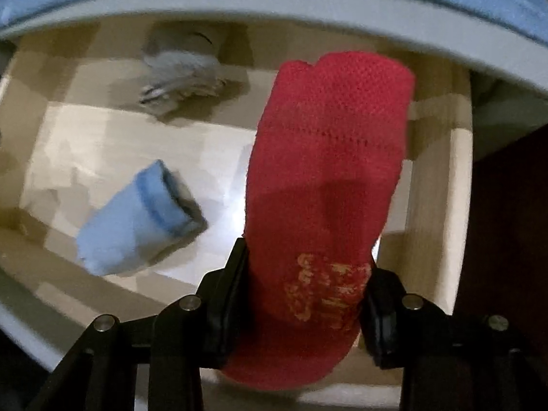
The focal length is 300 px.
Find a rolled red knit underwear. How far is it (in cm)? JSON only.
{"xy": [327, 191], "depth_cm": 7.5}
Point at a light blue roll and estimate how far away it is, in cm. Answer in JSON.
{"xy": [141, 224], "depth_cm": 17.3}
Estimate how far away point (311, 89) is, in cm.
7.6
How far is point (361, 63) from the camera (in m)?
0.07
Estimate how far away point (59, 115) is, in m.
0.24
